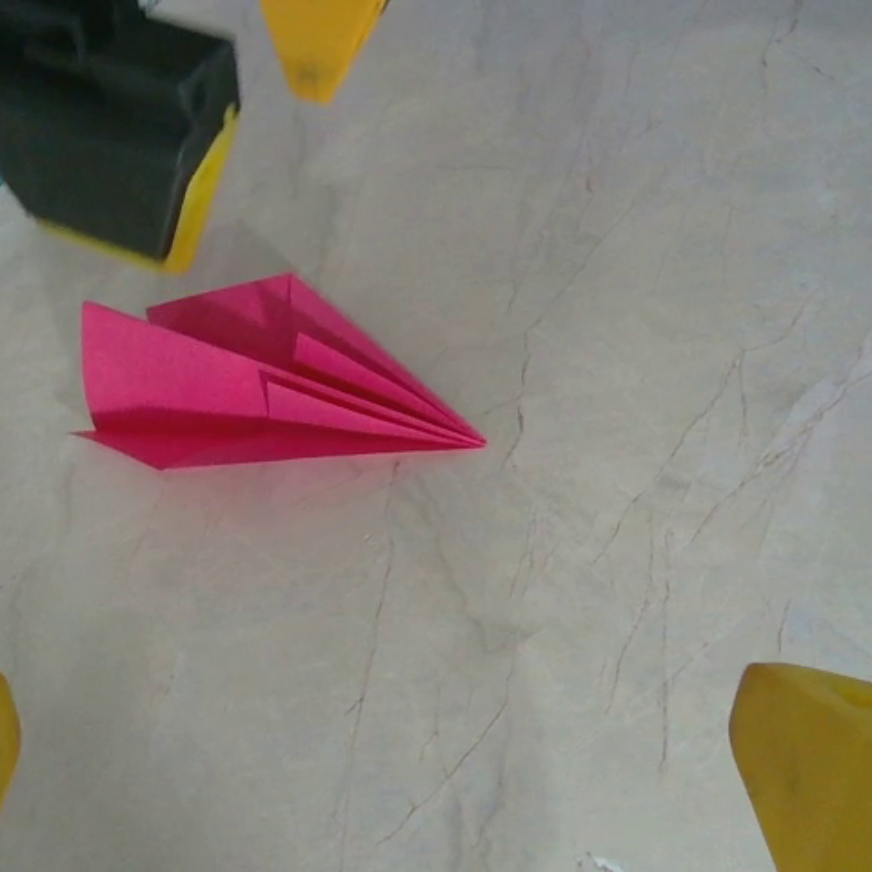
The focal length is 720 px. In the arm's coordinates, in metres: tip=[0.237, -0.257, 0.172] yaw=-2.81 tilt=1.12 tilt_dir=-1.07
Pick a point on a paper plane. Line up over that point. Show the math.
Paper plane: at (240, 373)
Spot straight below the gripper: (536, 848)
Error right in the picture: about -0.097 m
Error up in the picture: about 0.180 m
Picture right, in the arm's axes = (cos(yaw), sin(yaw)) = (cos(-2.81), sin(-2.81)) = (-0.946, -0.326)
Picture up, in the arm's axes = (-sin(yaw), cos(yaw)) = (0.326, -0.946)
Move = error right * picture right + error up * picture up = -0.097 * (-0.946, -0.326) + 0.180 * (0.326, -0.946) = (0.150, -0.139) m
Goal = tip + move = (0.237, -0.257) + (0.150, -0.139) = (0.387, -0.396) m
Distance to move = sqrt(0.150^2 + (-0.139)^2) = 0.205 m
Lined up to begin with (within 0.02 m)? 0.205 >= 0.02, so no
